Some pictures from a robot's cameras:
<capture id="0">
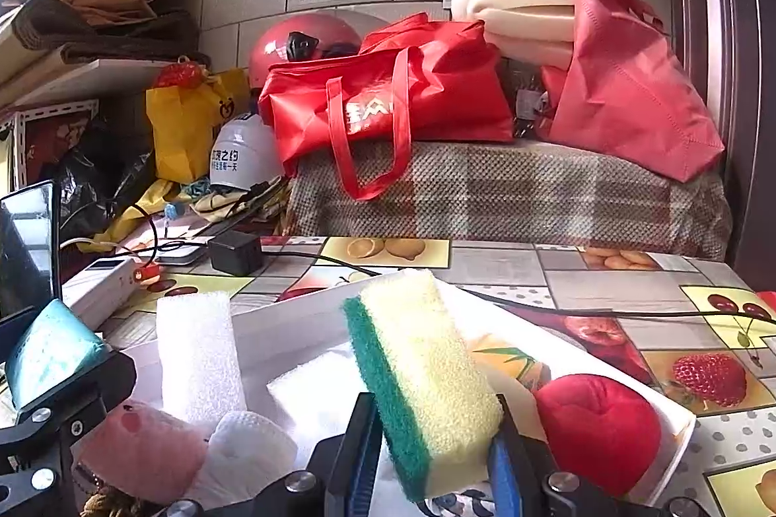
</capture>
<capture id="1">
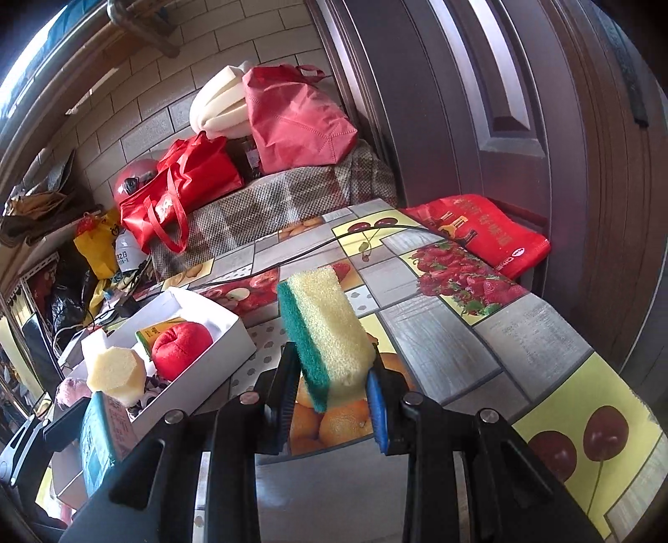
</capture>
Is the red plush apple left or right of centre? left
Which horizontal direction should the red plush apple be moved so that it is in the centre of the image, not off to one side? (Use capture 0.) left
